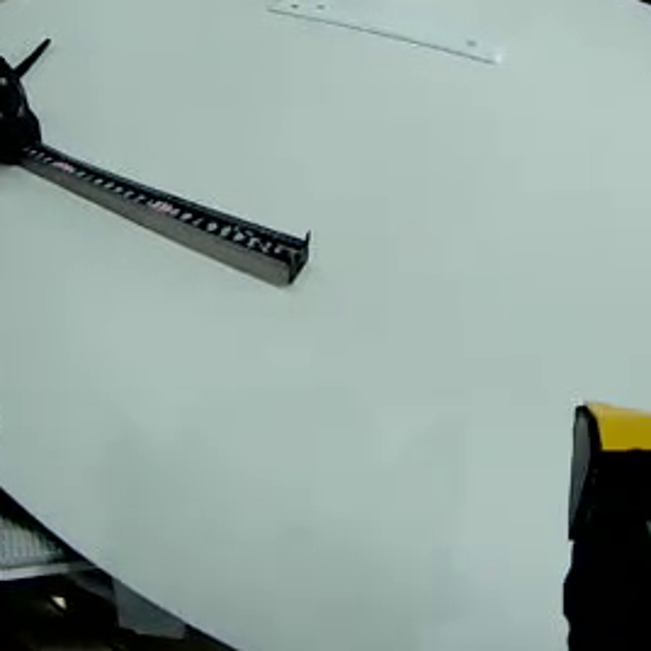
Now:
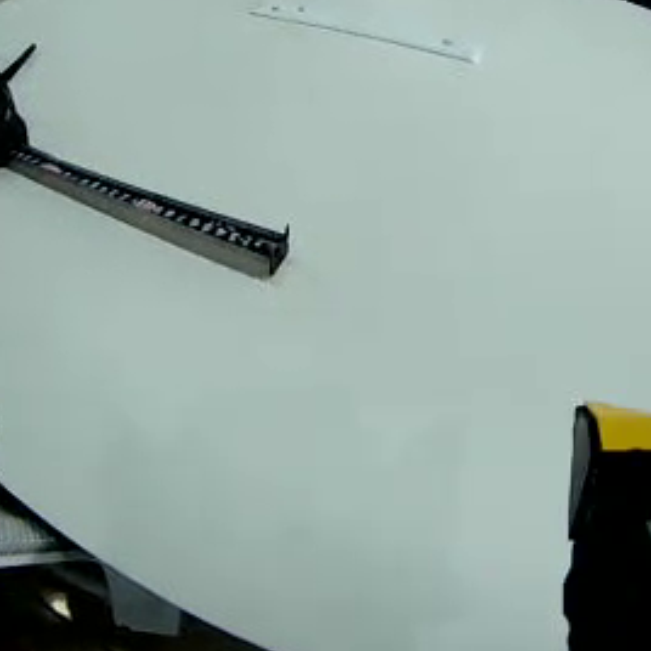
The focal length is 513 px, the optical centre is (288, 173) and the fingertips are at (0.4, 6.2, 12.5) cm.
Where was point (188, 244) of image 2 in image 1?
[202, 247]
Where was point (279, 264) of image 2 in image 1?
[298, 271]
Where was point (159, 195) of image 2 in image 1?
[176, 197]
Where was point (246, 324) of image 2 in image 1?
[255, 327]
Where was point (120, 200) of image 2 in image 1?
[134, 201]
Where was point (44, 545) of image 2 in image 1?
[51, 556]
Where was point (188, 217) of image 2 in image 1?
[205, 220]
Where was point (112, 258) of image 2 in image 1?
[123, 259]
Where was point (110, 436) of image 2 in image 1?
[110, 436]
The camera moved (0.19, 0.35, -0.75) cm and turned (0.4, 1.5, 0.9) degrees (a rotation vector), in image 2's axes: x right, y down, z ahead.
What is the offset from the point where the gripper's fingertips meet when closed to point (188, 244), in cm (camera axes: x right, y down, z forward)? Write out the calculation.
Same point in image 1: (202, 247)
Lens distortion: small
Corrected for the turn = (202, 247) rotated by (-0.4, -1.5, -0.9) degrees = (189, 252)
Disparity in y = 252 - 244 = 8 px, too small to triangulate
Depth ≈ 32.8 cm
Right of the camera = (x - centre x) * depth / focal length = (188 - 288) * 32.8 / 513 = -6.4 cm
Down from the camera = (y - centre y) * depth / focal length = (244 - 173) * 32.8 / 513 = 4.5 cm
Offset = (right, down, depth) - fingertips = (-6.4, 4.5, 32.8) - (0.4, 6.2, 12.5) = (-6.8, -1.7, 20.3) cm
Between the fingers? no
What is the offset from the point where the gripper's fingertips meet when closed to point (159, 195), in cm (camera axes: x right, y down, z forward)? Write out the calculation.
Same point in image 1: (176, 197)
Lens distortion: small
Corrected for the turn = (176, 197) rotated by (-0.4, -1.5, -0.9) degrees = (162, 203)
Disparity in y = 203 - 195 = 8 px, too small to triangulate
Depth ≈ 34.8 cm
Right of the camera = (x - centre x) * depth / focal length = (159 - 288) * 34.8 / 513 = -8.8 cm
Down from the camera = (y - centre y) * depth / focal length = (195 - 173) * 34.8 / 513 = 1.5 cm
Offset = (right, down, depth) - fingertips = (-8.8, 1.5, 34.8) - (0.4, 6.2, 12.5) = (-9.2, -4.7, 22.3) cm
Between the fingers? no
